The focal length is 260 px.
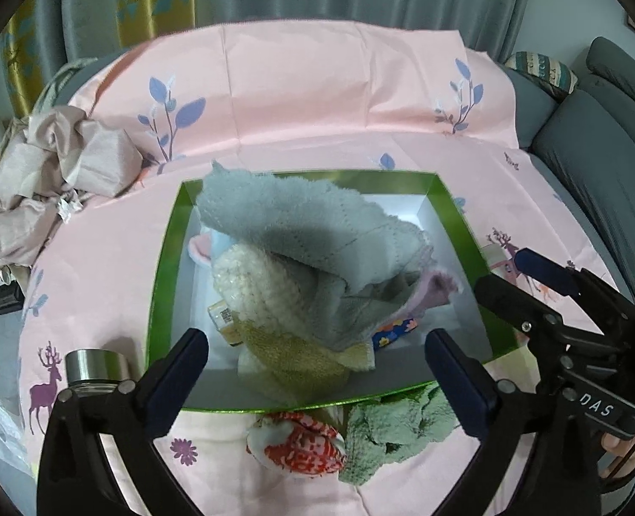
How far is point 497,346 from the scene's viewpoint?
17.4 centimetres

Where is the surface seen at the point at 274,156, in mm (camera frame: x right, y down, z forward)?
(-64, -150, 363)

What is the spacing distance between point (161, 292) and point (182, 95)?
0.329 metres

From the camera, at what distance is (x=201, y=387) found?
18.5 centimetres

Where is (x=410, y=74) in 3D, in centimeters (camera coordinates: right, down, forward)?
(18.2, -36.2, 39.7)

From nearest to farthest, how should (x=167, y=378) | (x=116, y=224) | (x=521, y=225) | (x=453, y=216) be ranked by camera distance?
(x=167, y=378)
(x=453, y=216)
(x=116, y=224)
(x=521, y=225)

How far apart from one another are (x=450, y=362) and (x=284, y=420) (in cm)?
11.4

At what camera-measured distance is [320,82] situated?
0.371m

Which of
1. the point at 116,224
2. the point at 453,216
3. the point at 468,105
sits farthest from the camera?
the point at 468,105

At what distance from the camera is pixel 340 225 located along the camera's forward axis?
142 millimetres

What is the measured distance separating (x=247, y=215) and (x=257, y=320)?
0.067 meters

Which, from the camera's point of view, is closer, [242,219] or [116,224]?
[242,219]

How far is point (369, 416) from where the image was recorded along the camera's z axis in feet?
0.476

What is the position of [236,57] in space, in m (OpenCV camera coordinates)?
(-0.130, -0.317, 0.308)

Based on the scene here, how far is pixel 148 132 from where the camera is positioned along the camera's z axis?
0.330m

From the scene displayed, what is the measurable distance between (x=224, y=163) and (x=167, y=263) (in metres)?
0.214

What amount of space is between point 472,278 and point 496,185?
0.293 metres

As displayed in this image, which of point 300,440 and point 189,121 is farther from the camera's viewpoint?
point 189,121

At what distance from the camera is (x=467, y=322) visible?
22.0 cm

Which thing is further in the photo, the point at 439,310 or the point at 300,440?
the point at 439,310

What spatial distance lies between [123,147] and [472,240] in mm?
445

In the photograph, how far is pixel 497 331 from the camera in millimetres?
176

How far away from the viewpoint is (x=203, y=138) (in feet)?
1.252
